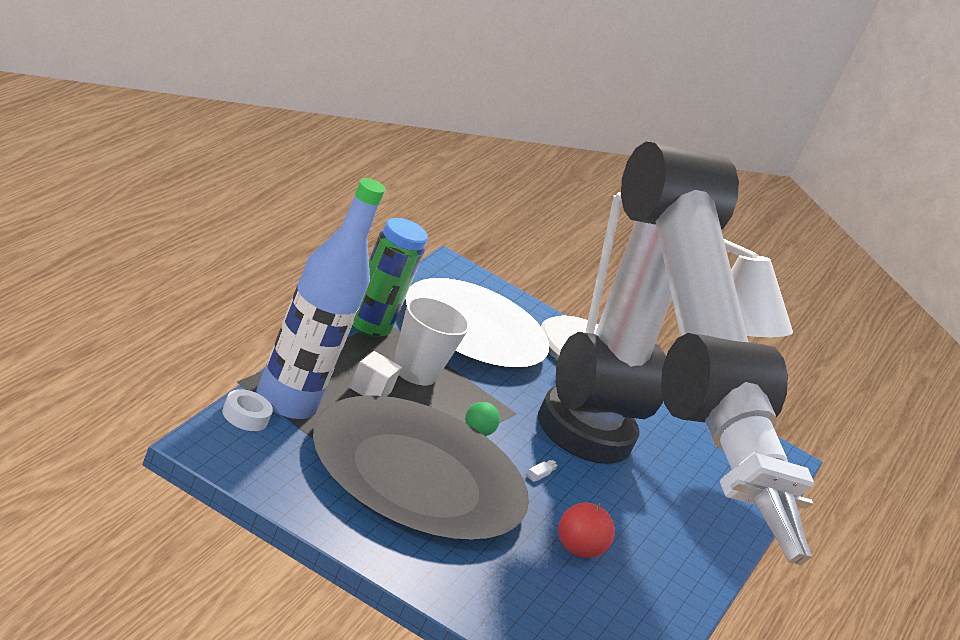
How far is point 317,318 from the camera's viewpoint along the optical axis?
91.65 inches

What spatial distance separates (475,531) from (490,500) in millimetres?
88

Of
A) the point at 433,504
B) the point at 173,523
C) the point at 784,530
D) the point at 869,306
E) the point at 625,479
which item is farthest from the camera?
the point at 869,306

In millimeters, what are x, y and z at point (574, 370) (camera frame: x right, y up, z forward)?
(118, -63, 2557)

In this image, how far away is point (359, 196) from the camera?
2.283 m

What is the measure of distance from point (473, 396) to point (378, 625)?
1.196 meters

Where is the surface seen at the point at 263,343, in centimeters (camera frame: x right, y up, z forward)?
(-46.4, -5.0, 437.3)

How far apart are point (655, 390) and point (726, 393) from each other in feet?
0.915

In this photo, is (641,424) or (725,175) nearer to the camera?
(725,175)

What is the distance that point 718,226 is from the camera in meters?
2.439

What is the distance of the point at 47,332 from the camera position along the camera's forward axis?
4.094 meters

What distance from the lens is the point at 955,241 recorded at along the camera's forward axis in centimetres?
585.0

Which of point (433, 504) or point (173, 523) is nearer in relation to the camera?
point (433, 504)

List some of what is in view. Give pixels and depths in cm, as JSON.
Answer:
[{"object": "jar", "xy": [390, 275], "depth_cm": 257.8}, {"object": "block", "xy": [375, 376], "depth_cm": 247.8}]

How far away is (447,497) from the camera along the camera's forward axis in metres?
2.367

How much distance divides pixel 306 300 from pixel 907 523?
277.5 centimetres

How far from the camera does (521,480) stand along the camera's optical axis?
2430 millimetres

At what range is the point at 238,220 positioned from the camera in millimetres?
4806
